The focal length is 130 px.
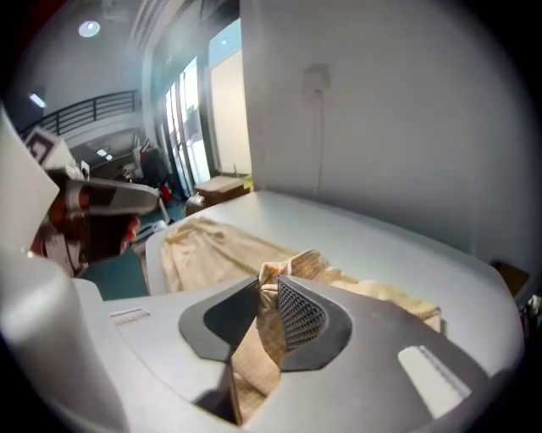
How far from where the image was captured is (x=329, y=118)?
15.71 inches

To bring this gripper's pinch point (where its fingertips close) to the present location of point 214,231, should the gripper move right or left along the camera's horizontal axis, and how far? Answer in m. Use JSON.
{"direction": "left", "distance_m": 0.150}

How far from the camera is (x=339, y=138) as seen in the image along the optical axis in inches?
16.21

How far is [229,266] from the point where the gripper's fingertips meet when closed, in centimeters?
16.9

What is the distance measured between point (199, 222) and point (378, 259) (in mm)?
513

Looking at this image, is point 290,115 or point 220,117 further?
point 220,117

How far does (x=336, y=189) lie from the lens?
49.6 cm

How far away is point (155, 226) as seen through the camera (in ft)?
5.600

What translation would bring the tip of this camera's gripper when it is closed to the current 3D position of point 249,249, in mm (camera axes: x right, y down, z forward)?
(-44, 31, 189)

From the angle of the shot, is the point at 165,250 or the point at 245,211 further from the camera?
the point at 245,211

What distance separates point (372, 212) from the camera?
17.23 inches

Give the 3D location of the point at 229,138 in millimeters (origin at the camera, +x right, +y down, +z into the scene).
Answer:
(-401, -748, 1123)

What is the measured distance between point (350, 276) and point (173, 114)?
286.7 cm

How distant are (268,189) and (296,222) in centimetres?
37.0

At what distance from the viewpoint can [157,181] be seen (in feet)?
7.685

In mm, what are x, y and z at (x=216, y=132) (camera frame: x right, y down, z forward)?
(-600, -904, 1212)

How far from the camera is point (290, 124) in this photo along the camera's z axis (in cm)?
49.5

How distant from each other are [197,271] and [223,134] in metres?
1.374

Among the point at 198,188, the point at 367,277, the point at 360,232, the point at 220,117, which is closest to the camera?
the point at 367,277

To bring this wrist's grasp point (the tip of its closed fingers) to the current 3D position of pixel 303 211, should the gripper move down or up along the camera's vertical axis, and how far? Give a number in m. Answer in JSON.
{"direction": "up", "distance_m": 0.064}

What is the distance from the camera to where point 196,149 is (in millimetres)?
1540

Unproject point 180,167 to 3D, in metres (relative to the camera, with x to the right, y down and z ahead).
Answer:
(-1.694, -0.885, 2.042)

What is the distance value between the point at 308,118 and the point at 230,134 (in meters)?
0.936

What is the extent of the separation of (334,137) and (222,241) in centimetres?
53.2

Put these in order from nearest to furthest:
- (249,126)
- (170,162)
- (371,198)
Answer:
(371,198) < (249,126) < (170,162)

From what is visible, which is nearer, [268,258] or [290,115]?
[268,258]

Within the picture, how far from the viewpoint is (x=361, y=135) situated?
36.1 cm
